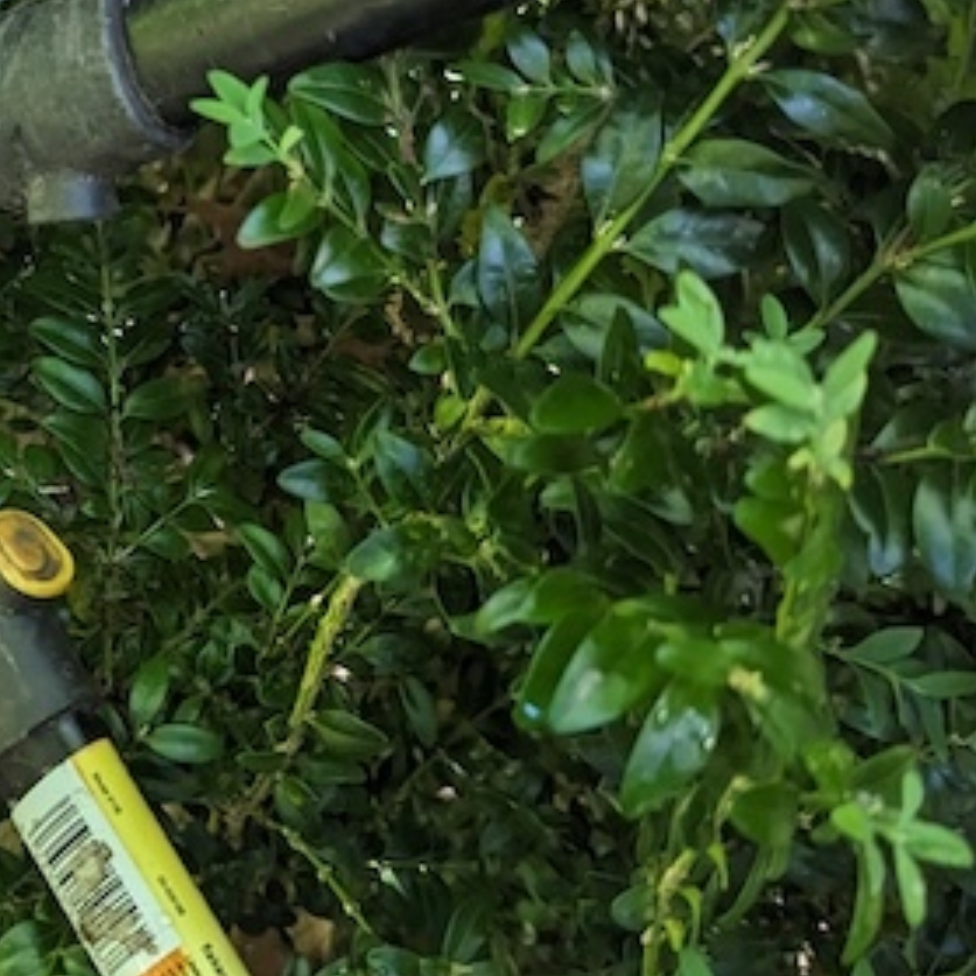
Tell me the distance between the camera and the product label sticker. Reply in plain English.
The camera is 23.6 in from the product label sticker.
